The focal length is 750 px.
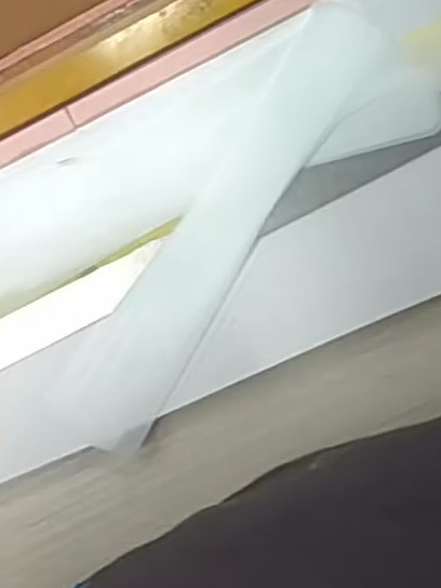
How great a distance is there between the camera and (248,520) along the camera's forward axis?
261 millimetres

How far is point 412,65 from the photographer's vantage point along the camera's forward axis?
0.978ft

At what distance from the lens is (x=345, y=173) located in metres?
0.309

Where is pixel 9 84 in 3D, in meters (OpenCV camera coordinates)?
(-0.088, -0.087, 0.301)

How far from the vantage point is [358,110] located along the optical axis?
0.992 ft

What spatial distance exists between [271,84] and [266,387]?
12.8 centimetres

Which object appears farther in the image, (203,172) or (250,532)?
(203,172)

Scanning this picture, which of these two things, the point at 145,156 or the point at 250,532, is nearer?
the point at 250,532

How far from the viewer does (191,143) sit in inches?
12.04

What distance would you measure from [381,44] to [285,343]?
12.6 centimetres

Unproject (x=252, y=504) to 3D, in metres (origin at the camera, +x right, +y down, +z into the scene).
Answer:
(0.010, 0.069, 0.269)

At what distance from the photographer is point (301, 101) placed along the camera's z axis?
11.91 inches

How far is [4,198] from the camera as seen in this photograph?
30.8cm

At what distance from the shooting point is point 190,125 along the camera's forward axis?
304 mm

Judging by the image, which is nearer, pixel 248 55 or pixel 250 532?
pixel 250 532

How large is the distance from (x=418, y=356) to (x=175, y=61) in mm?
154

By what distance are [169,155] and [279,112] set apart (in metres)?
0.048

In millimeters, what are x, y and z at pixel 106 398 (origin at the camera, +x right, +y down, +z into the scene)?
(-48, 43, 319)

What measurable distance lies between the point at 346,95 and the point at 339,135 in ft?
0.053

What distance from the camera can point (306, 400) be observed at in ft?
1.089
